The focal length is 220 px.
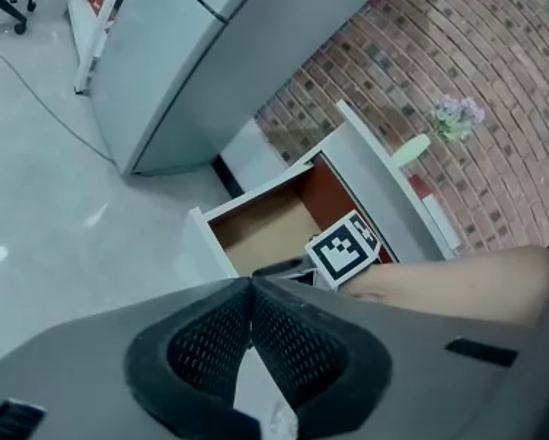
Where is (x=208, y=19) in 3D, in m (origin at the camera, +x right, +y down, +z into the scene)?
(-0.146, -0.463, 0.365)

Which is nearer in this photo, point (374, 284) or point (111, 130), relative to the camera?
point (374, 284)

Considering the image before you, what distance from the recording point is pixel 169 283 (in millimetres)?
783

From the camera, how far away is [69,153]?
63.7cm

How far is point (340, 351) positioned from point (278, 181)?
0.374 meters

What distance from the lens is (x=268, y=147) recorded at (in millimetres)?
1079

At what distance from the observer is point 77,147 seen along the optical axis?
672 mm

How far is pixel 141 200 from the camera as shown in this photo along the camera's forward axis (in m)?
0.823

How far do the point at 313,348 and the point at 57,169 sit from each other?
3.257 feet

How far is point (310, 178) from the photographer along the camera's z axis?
499 mm

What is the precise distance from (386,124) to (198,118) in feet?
2.565

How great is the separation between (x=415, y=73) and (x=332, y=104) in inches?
15.16

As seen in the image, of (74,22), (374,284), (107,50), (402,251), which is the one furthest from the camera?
(74,22)

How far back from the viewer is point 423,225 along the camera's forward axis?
0.363m

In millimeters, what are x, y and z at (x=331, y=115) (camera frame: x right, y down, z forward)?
(271, -466, 924)

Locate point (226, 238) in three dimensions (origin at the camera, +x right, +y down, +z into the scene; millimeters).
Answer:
(-98, 39, 450)

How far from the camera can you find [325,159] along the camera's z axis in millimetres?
440

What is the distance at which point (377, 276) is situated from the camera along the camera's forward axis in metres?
0.268

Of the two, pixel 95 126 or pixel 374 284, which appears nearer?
pixel 374 284

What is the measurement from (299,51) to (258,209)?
68.0 centimetres

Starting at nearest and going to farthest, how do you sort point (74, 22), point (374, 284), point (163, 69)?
point (374, 284)
point (163, 69)
point (74, 22)

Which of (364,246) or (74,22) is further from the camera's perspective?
(74,22)

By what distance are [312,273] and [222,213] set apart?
165 mm
